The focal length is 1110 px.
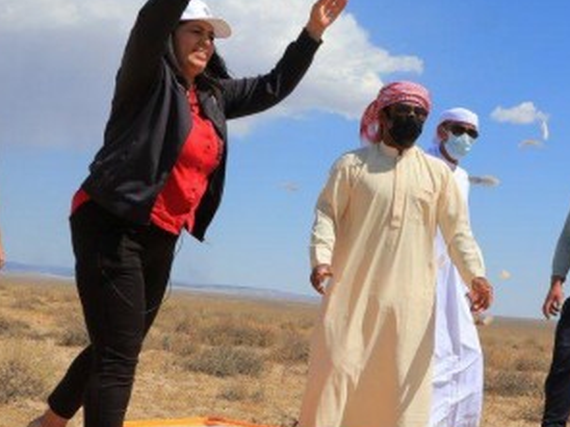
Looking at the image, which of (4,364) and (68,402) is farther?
(4,364)

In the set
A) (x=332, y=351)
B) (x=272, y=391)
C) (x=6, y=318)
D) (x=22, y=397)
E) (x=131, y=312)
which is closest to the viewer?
(x=131, y=312)

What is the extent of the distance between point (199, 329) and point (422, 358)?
11.7 metres

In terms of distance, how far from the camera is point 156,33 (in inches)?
160

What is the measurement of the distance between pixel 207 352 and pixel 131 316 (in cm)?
784

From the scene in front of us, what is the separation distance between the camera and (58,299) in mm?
26778

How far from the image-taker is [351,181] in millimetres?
5552

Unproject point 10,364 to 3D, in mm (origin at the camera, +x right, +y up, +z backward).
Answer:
(-2153, -1186, -9029)

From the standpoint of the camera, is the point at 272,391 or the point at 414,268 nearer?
the point at 414,268

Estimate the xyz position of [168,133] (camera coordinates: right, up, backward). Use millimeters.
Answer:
(-446, 309, -4315)

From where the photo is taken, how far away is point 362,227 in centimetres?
549

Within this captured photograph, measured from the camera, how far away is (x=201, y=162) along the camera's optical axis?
4.50 m

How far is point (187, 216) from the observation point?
14.9ft

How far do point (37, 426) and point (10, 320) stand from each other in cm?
1176

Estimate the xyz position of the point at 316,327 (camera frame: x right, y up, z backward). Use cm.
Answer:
(16, -56, -547)

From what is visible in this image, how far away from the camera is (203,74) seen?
4666 millimetres

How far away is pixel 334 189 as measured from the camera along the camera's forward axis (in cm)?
556

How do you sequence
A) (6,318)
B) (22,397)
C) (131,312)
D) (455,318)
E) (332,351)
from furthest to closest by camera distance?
1. (6,318)
2. (22,397)
3. (455,318)
4. (332,351)
5. (131,312)

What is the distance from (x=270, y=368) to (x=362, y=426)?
25.2 ft

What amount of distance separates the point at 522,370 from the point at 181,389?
292 inches

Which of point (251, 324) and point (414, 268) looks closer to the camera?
point (414, 268)

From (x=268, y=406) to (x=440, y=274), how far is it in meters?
3.11

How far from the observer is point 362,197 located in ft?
18.0
